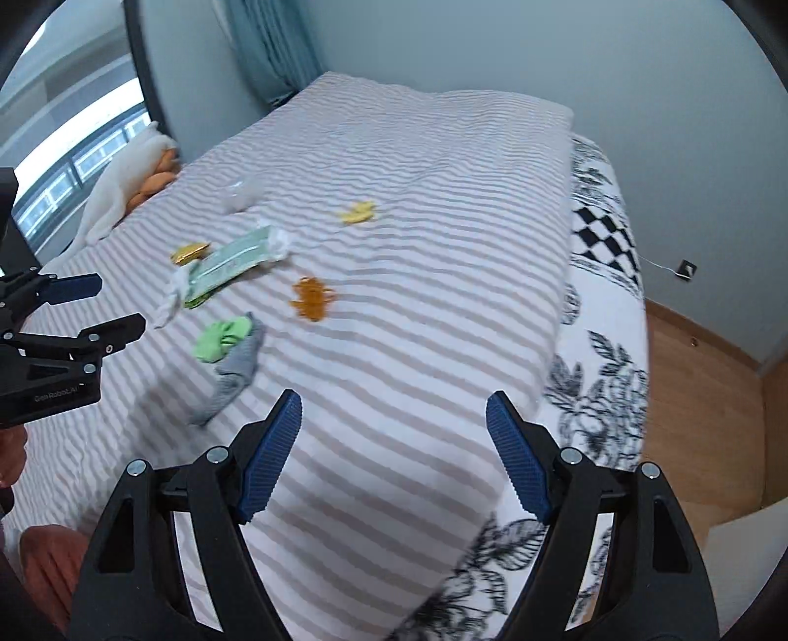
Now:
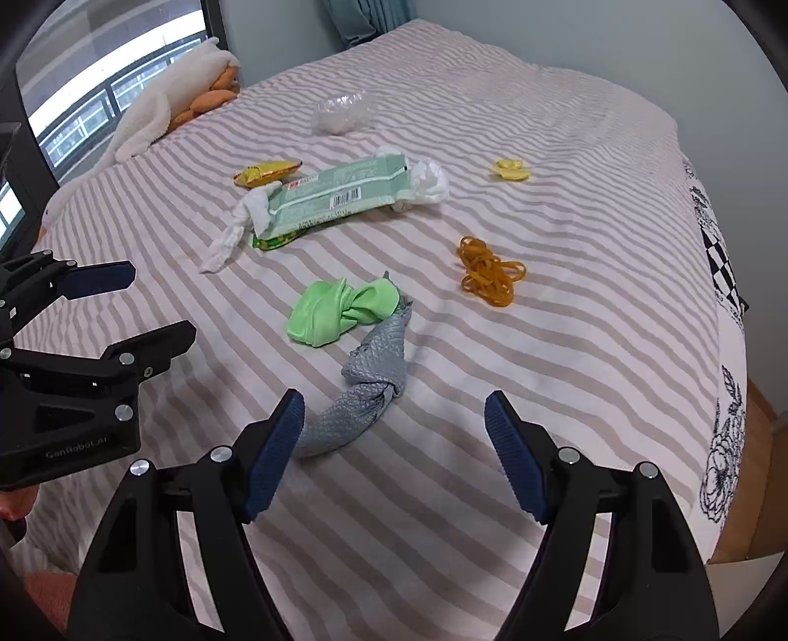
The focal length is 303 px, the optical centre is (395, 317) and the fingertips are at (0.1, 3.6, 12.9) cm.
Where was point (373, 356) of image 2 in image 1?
[229, 359]
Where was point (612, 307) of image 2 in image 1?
[390, 305]
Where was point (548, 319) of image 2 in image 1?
[339, 323]
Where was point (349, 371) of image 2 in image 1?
[220, 371]
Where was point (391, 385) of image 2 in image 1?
[240, 375]
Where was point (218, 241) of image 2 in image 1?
[162, 306]
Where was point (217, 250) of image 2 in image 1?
[162, 312]
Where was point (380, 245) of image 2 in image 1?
[252, 294]
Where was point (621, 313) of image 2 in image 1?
[397, 308]
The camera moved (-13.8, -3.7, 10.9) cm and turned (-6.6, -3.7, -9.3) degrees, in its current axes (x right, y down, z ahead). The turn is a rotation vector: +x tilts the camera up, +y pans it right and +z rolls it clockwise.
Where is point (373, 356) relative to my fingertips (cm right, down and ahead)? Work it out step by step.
Same point in image 1: (229, 359)
Lens distortion: too large to triangulate
Estimated depth ≈ 18.1 cm
Right of the camera = (x − centre x) × depth ÷ focal length = (373 − 395) × 18.1 ÷ 303 = -1.3 cm
Down from the camera = (y − centre y) × depth ÷ focal length = (356 − 317) × 18.1 ÷ 303 = 2.3 cm
From the fingertips = (right, down, depth) − fingertips = (-1.3, 2.3, 18.1) − (0.1, 3.6, 12.9) = (-1.4, -1.3, 5.2) cm
Between the fingers? no
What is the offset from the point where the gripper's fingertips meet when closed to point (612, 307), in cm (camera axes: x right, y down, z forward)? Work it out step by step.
Same point in image 1: (390, 305)
Lens distortion: too large to triangulate
Estimated depth ≈ 17.7 cm
Right of the camera ≈ 15.7 cm
Down from the camera ≈ -0.8 cm
From the fingertips = (right, down, depth) − fingertips = (15.7, -0.8, 17.7) − (0.1, 3.6, 12.9) = (15.6, -4.4, 4.8) cm
Between the fingers? no
